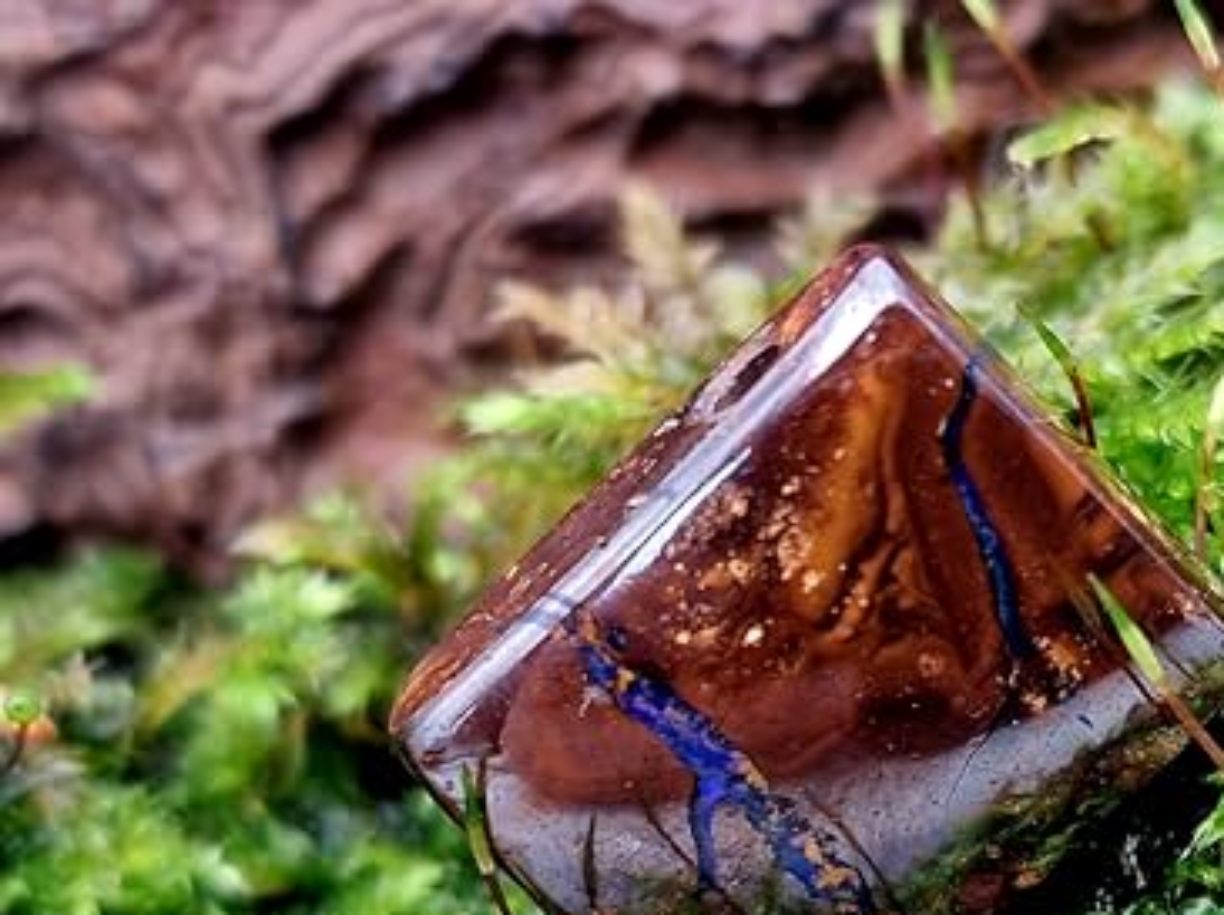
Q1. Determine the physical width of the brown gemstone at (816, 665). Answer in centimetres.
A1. Close to 1.7 centimetres.

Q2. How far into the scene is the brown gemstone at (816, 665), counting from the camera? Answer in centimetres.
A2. I'd estimate 6.5 centimetres.

